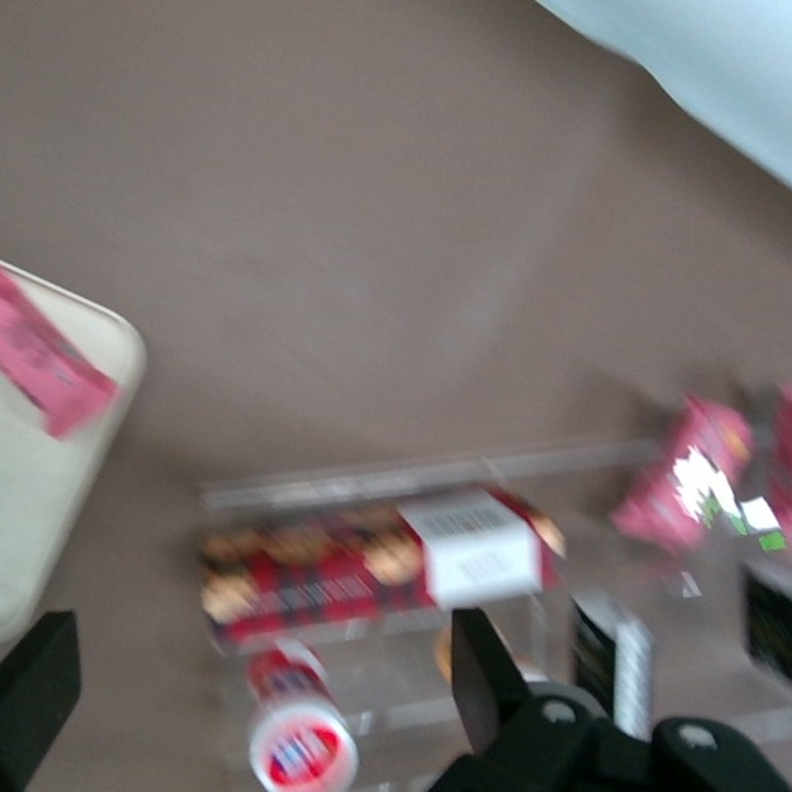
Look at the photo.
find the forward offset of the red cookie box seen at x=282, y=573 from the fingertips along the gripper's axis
23.6 cm
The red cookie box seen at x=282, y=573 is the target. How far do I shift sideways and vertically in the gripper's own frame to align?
0.9 cm left / 8.9 cm down
